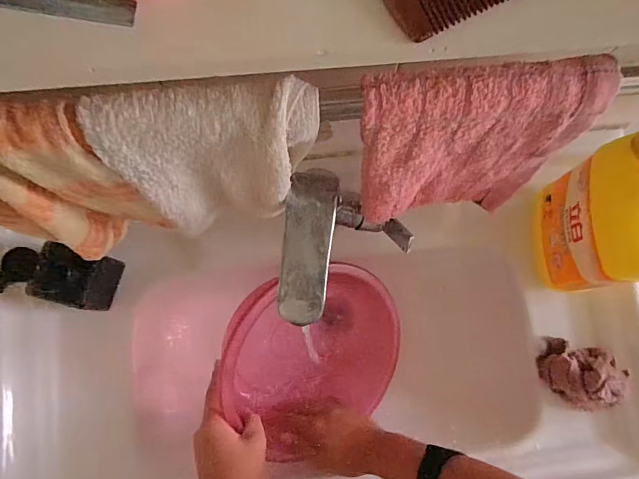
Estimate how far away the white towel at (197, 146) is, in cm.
30.2
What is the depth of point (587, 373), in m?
0.52
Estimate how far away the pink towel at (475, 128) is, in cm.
34.8
